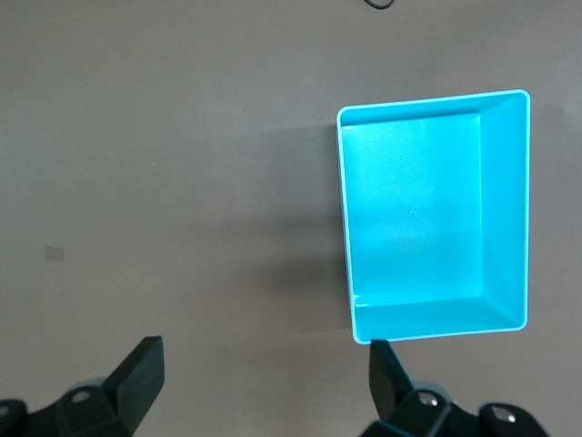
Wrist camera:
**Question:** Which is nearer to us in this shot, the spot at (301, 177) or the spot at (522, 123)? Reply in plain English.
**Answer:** For the spot at (301, 177) versus the spot at (522, 123), closer to the camera is the spot at (522, 123).

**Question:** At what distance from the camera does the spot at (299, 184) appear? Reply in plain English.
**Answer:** From the lens, the spot at (299, 184) is about 21.6 inches away.

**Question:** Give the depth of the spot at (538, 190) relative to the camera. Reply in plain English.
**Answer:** Relative to the camera, the spot at (538, 190) sits at a depth of 21.5 inches.

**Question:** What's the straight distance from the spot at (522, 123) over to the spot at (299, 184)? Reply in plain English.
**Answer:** The spot at (299, 184) lies at a distance from the spot at (522, 123) of about 12.1 inches.

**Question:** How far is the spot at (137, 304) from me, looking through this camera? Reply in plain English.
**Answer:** The spot at (137, 304) has a depth from the camera of 22.7 inches.

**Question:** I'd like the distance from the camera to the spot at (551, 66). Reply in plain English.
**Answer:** The spot at (551, 66) has a depth from the camera of 20.5 inches.

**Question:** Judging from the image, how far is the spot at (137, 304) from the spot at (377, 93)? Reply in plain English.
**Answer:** The direct distance between the spot at (137, 304) and the spot at (377, 93) works out to 20.0 inches.

